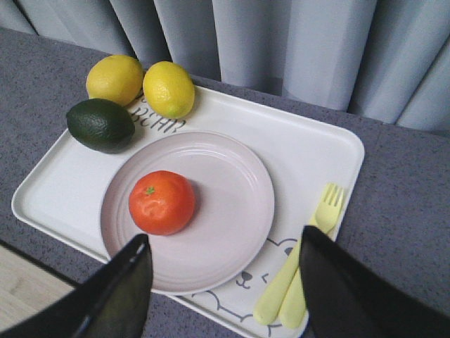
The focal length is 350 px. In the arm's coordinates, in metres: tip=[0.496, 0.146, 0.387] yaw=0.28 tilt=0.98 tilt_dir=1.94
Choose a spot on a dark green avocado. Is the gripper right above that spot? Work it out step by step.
Dark green avocado: at (100, 123)
Where the gripper would land: below the image
Error right in the image ≈ -0.174 m
Error up in the image ≈ 0.236 m
Image right, in the arm's axes = (cos(yaw), sin(yaw)) = (cos(0.28), sin(0.28)) = (0.961, 0.276)
Image up, in the arm's axes = (-sin(yaw), cos(yaw)) = (-0.276, 0.961)
Move = error right · image right + error up · image up = -0.174 · (0.961, 0.276) + 0.236 · (-0.276, 0.961) = (-0.232, 0.179) m
Target = tip + move = (0.496, 0.146) + (-0.232, 0.179) = (0.264, 0.325) m
Length of the move = √((-0.232)² + 0.179²) = 0.293 m
Lined up (within 0.02 m)? 0.293 ≥ 0.02, so no
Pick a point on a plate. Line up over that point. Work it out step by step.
Plate: at (195, 258)
Where the gripper would land: below the image
Error right in the image ≈ -0.070 m
Error up in the image ≈ 0.091 m
Image right, in the arm's axes = (cos(yaw), sin(yaw)) = (cos(0.28), sin(0.28)) = (0.961, 0.276)
Image up, in the arm's axes = (-sin(yaw), cos(yaw)) = (-0.276, 0.961)
Move = error right · image right + error up · image up = -0.070 · (0.961, 0.276) + 0.091 · (-0.276, 0.961) = (-0.092, 0.068) m
Target = tip + move = (0.496, 0.146) + (-0.092, 0.068) = (0.404, 0.214) m
Length of the move = √((-0.092)² + 0.068²) = 0.114 m
Lined up before moving (within 0.02 m)? 0.114 ≥ 0.02, so no
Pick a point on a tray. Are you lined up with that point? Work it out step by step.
Tray: at (305, 153)
Where the gripper would land: below the image
Error right in the image ≈ 0.065 m
Error up in the image ≈ 0.213 m
Image right, in the arm's axes = (cos(yaw), sin(yaw)) = (cos(0.28), sin(0.28)) = (0.961, 0.276)
Image up, in the arm's axes = (-sin(yaw), cos(yaw)) = (-0.276, 0.961)
Move = error right · image right + error up · image up = 0.065 · (0.961, 0.276) + 0.213 · (-0.276, 0.961) = (0.004, 0.223) m
Target = tip + move = (0.496, 0.146) + (0.004, 0.223) = (0.500, 0.369) m
Length of the move = √(0.004² + 0.223²) = 0.223 m
Lined up (within 0.02 m)? 0.223 ≥ 0.02, so no
